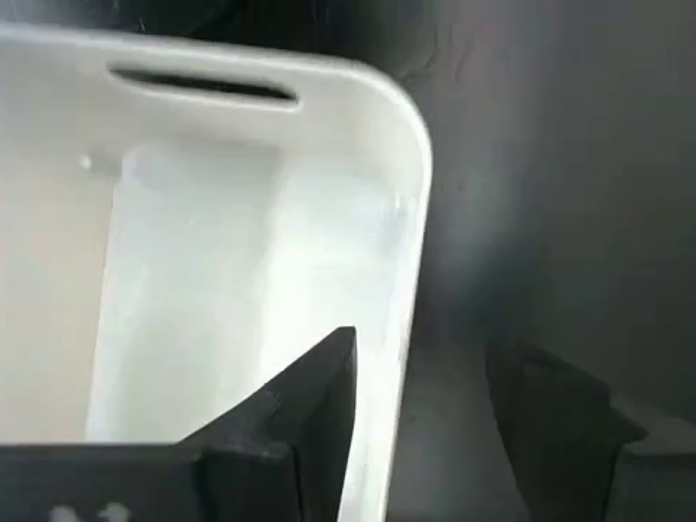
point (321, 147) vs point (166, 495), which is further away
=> Point (321, 147) is further away.
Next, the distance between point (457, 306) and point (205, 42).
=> Roughly 15.3 cm in a straight line.
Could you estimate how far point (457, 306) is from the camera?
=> 19.3 cm, roughly.
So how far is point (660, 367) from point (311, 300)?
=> The distance is about 14.9 cm.
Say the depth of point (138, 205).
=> The camera is 20.5 cm from point (138, 205).
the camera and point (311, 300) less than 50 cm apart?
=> yes
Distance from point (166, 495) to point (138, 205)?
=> 18.8 cm
